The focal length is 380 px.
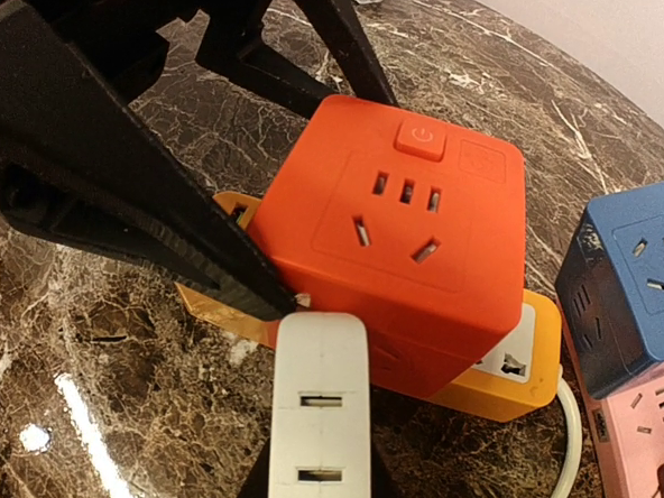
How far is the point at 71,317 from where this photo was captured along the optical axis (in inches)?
5.92

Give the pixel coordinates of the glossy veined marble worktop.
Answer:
[104,369]

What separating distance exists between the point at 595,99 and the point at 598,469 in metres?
0.37

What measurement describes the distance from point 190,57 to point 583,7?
481 millimetres

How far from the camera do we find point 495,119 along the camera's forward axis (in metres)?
0.27

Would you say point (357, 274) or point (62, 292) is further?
point (62, 292)

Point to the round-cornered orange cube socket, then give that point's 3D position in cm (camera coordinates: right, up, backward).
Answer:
(407,234), at (1.5, 0.3, -7.8)

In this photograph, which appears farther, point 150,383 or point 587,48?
point 587,48

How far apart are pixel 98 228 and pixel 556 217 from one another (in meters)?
0.24

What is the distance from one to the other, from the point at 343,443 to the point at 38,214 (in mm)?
80

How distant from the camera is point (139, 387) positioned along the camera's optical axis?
0.454ft

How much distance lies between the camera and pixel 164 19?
9.6 cm

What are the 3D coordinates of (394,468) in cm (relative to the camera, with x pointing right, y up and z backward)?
(2.5, -8.5, -13.1)

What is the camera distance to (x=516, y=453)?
13.6cm

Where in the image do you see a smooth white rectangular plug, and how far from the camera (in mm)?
[320, 414], 59 mm

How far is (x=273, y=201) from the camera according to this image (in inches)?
3.19

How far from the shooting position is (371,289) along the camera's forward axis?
0.233 feet

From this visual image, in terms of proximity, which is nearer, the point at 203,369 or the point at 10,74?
the point at 10,74

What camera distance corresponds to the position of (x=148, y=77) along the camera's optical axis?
0.11 metres

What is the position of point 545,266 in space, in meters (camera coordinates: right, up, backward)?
(0.120, -0.009, -0.193)
